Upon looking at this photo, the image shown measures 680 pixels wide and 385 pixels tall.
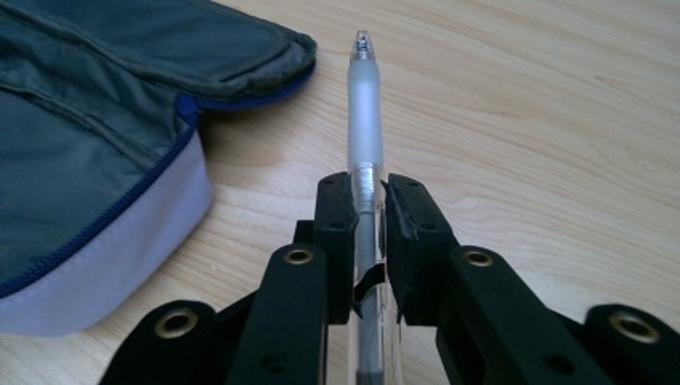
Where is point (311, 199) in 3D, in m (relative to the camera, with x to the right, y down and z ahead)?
(-0.015, 0.004, 0.186)

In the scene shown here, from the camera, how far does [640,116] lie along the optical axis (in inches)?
8.79

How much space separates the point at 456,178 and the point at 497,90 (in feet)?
0.26

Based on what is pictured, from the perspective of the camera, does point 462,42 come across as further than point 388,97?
Yes

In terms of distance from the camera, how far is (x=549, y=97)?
0.748ft

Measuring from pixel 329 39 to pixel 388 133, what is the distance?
0.292 ft

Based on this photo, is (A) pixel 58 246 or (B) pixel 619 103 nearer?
(A) pixel 58 246

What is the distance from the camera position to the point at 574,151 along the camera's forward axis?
0.21m

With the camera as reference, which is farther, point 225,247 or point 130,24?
point 130,24

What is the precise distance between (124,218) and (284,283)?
0.329ft

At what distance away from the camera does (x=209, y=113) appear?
0.21 meters

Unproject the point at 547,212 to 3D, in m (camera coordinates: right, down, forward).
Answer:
(0.113, 0.011, 0.188)

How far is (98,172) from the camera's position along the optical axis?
18.0cm

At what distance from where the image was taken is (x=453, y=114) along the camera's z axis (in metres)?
0.22

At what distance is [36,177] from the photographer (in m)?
0.18

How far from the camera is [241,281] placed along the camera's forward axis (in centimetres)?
16.5

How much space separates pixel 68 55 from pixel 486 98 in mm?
245

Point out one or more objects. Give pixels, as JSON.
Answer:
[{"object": "pen", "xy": [364, 113]}]
